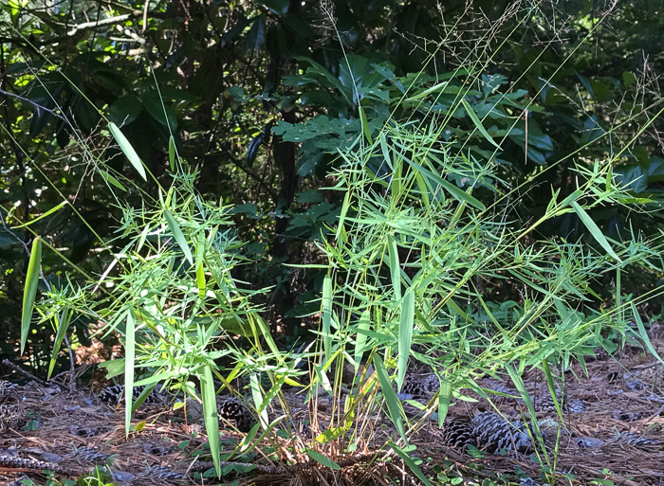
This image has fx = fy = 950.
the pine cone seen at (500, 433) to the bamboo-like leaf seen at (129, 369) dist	67.2 cm
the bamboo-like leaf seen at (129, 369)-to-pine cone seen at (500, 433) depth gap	47.5 cm
